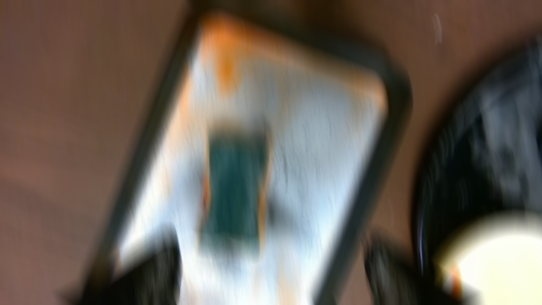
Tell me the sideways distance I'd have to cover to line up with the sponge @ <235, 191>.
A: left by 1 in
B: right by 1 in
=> A: left by 1 in
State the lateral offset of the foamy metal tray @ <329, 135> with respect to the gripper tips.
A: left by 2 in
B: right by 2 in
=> B: right by 2 in
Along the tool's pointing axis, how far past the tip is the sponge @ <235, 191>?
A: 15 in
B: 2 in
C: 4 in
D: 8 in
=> C: 4 in
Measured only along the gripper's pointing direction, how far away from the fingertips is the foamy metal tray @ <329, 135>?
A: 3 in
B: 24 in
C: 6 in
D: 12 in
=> C: 6 in
